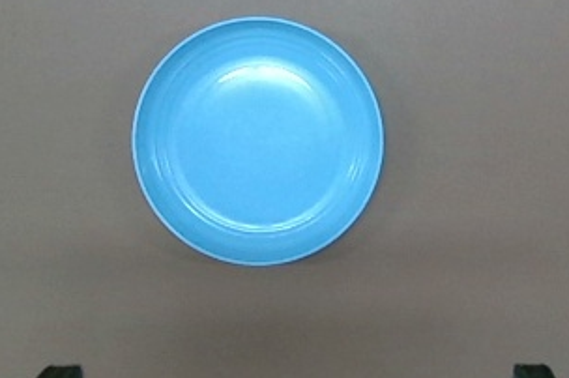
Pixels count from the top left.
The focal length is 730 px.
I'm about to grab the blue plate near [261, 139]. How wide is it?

roughly 0.200 m

